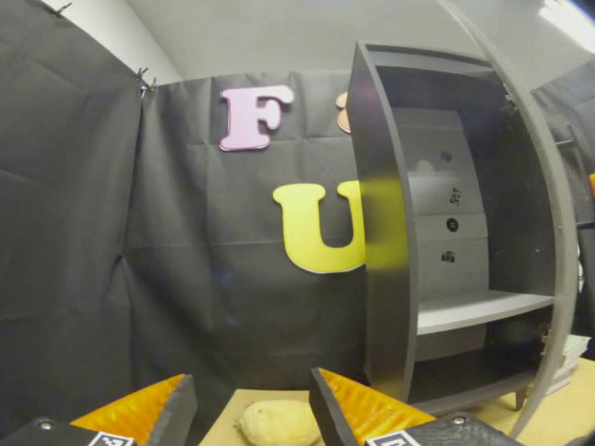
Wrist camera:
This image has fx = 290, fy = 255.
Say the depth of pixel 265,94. roughly 1059 mm
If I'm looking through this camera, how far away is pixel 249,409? roughly 533 mm
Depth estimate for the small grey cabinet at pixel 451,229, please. roughly 733 mm
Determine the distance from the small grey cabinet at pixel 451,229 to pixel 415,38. roughly 2210 mm
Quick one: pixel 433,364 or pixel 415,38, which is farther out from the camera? pixel 415,38
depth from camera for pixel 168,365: roughly 803 mm
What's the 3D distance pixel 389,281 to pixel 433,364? roughly 364 mm
